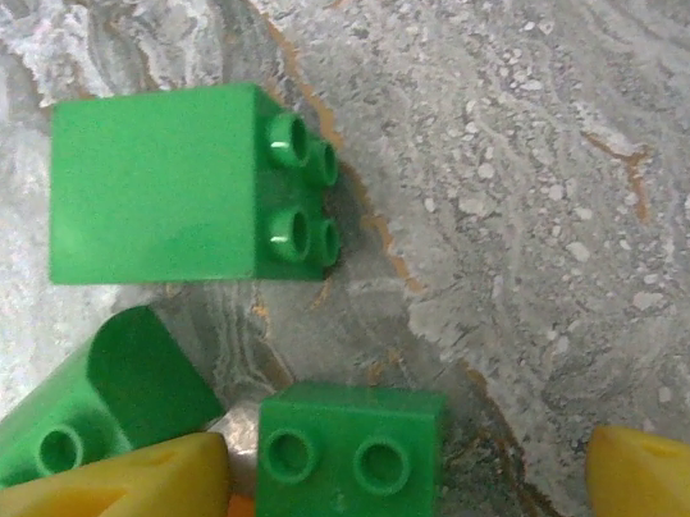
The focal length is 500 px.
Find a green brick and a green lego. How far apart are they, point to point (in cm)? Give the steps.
Green brick: pixel (127, 393), depth ≈ 9.1 cm
Green lego: pixel (201, 182), depth ≈ 7.9 cm
Offset in the image plane ≈ 4.1 cm
Depth offset = 9.1 − 7.9 = 1.2 cm
Distance = √(offset in the image plane² + depth offset²) = √(4.1² + 1.2²) = 4.3 cm
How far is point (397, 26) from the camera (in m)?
0.108
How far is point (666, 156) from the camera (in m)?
0.097
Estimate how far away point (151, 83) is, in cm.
11.8
